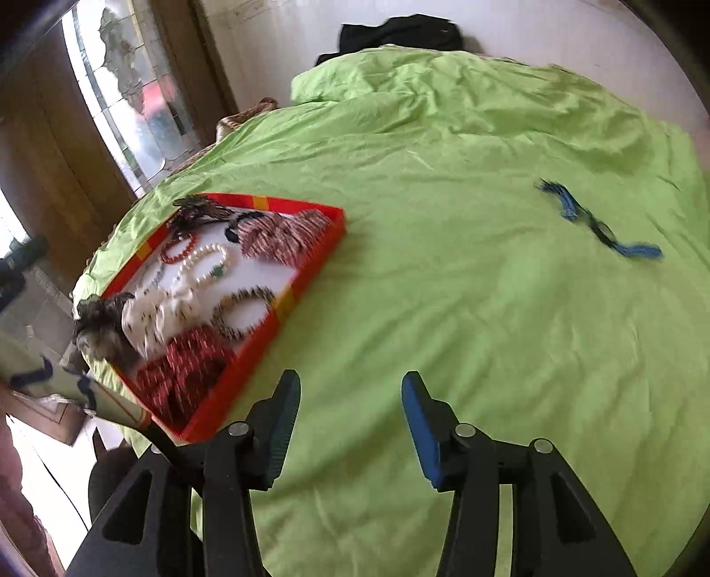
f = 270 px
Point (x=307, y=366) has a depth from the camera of 0.20 meters.
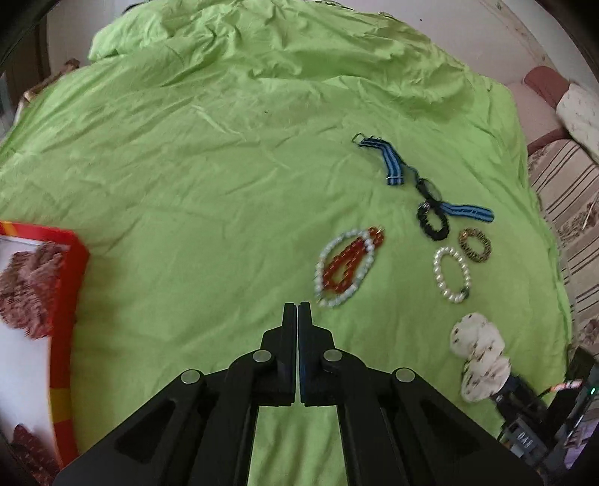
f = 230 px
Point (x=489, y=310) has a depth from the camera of 0.20 meters.
